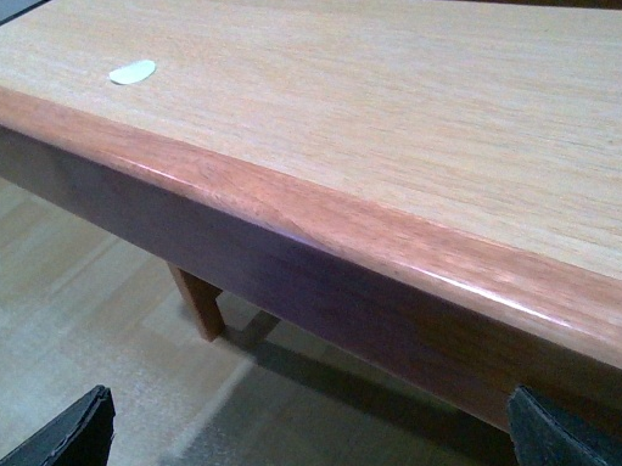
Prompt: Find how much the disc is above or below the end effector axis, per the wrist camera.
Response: Up: 2 in.

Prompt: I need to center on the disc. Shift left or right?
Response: Left.

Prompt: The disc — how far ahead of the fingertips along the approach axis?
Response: 8 in.

